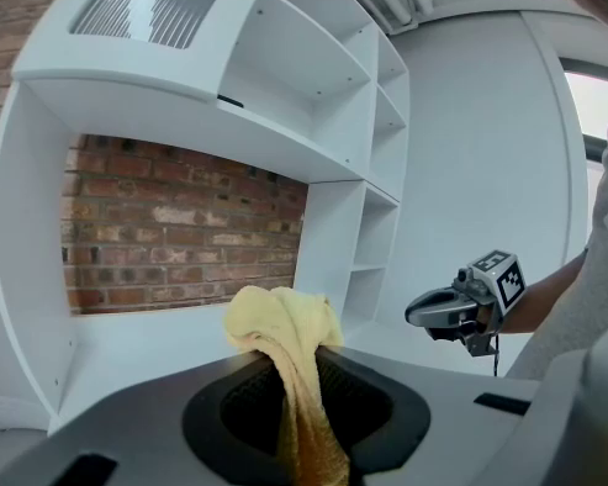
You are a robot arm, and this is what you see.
Pixel (x=163, y=304) vs the cloth seen at (x=286, y=338): is the first one nearer the camera? Write 1 for yes and 0 for no. -> 0
Which sits in front relative to the camera, pixel (x=221, y=329) or pixel (x=416, y=194)? -> Pixel (x=221, y=329)
Pixel (x=135, y=201) is how far from the camera, in cm? -> 38.7 cm
Estimate how far from the lens pixel (x=402, y=232) is. I need it in cm. -> 81.0 cm
